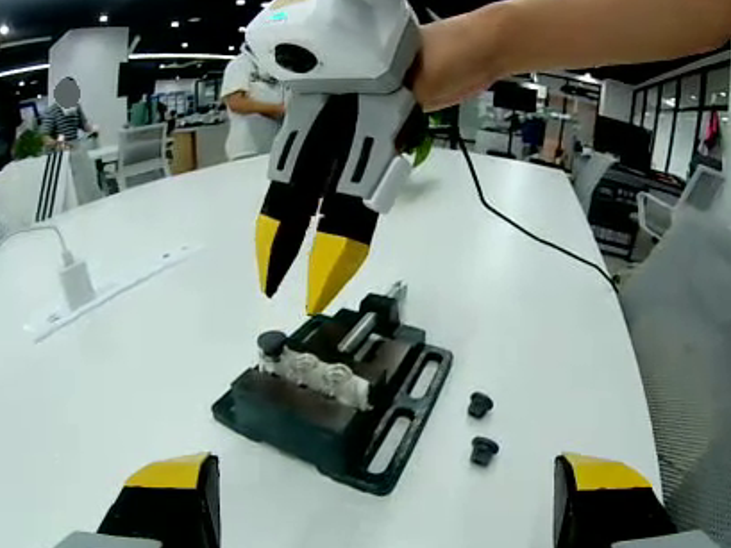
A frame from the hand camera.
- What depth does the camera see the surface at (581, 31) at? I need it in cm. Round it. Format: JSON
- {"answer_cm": 17}
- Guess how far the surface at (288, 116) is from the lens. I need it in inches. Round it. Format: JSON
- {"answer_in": 9}
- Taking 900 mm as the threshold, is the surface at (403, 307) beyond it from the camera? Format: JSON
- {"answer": false}
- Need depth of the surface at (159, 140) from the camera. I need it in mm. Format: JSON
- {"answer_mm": 2749}
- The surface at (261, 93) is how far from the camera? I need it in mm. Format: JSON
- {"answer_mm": 1664}
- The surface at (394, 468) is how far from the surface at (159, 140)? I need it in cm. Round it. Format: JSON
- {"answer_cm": 335}
